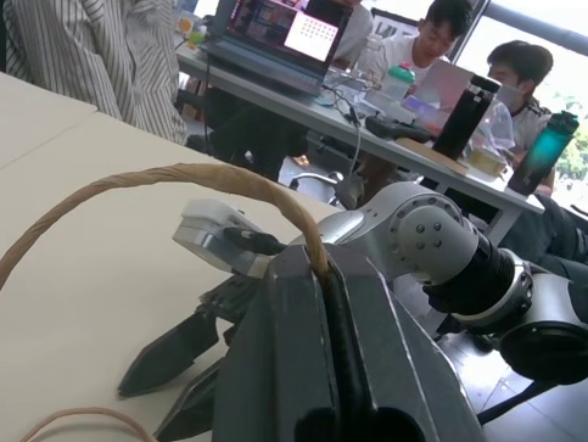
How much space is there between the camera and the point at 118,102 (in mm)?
1061

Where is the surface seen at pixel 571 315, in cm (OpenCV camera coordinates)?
(20.0, 6.9, 36.0)

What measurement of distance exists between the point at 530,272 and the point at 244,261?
9.81 inches

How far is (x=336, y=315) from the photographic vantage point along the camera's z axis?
0.07 meters

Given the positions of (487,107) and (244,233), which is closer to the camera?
(244,233)

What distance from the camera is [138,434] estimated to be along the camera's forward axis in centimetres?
27.0

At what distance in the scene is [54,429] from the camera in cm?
25.3

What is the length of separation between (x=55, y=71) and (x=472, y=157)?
0.95 m

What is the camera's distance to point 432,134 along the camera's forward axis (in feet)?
4.08

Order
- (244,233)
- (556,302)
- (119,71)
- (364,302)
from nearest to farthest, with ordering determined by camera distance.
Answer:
(364,302) < (244,233) < (556,302) < (119,71)

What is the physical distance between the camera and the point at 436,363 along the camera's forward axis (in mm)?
65

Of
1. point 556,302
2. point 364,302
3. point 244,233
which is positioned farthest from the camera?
point 556,302

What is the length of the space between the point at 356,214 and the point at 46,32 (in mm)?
861

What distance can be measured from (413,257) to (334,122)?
33.79 inches

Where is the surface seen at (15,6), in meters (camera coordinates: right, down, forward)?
(-0.591, -0.456, 0.966)

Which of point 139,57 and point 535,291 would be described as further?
point 139,57

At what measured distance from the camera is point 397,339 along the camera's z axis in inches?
2.62

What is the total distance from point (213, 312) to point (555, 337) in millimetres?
244

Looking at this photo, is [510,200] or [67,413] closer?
[67,413]

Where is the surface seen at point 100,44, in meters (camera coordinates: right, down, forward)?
(-0.414, -0.378, 0.993)

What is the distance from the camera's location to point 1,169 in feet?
1.53

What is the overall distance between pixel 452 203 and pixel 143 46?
97.6cm

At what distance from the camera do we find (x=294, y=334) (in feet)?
0.21
